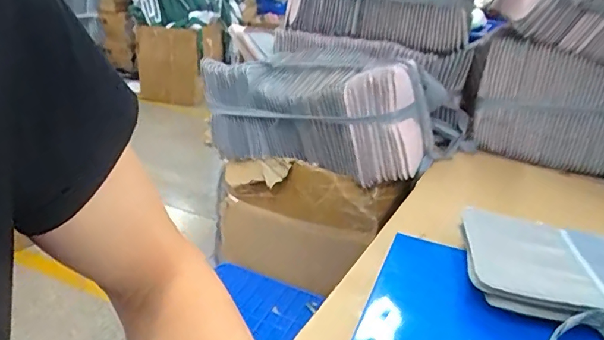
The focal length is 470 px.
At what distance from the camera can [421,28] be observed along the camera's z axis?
1125 millimetres

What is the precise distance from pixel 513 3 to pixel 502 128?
0.940ft

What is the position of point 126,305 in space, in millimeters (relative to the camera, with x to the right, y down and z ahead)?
(-131, 102, 351)

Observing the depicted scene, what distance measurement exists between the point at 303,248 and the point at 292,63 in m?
0.428

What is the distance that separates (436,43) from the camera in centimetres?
114.1

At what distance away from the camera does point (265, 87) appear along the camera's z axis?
100.2 centimetres

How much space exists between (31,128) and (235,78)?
31.65 inches

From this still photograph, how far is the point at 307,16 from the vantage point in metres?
1.198

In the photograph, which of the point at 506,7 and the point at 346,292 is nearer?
the point at 346,292

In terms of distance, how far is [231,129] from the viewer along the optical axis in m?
1.024

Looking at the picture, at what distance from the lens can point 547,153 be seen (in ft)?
4.022

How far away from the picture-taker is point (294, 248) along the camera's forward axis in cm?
112.9

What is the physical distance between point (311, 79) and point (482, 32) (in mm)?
1488

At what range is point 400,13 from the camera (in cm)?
115.6

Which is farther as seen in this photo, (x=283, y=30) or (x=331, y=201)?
(x=283, y=30)

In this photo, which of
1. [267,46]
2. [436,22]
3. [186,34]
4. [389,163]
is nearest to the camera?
[389,163]

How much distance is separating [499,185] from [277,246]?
1.770 feet

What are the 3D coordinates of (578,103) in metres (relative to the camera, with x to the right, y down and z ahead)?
(0.624, -0.151, 1.057)

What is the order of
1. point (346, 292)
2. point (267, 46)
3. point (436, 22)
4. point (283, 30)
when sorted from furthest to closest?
1. point (267, 46)
2. point (283, 30)
3. point (436, 22)
4. point (346, 292)

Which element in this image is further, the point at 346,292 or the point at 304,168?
the point at 304,168

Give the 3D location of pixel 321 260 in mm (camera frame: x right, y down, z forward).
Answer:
(45, 213, 1100)

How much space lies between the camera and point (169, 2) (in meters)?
2.597

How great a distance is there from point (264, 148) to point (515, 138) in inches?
23.63
